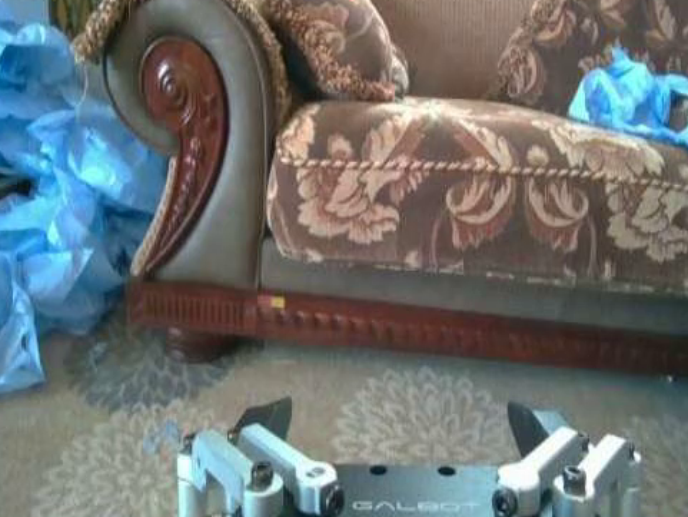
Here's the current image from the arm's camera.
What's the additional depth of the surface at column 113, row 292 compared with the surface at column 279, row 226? 26.0 cm
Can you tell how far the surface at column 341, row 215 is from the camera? 87.7 cm
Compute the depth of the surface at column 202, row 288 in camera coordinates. 100.3 cm
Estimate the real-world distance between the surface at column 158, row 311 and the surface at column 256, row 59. 44.5 cm
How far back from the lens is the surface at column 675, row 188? 88.3 cm
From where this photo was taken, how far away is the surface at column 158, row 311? 100.6 cm
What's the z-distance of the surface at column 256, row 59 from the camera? 87.9 cm
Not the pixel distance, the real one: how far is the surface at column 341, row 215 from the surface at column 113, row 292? 62.7 cm
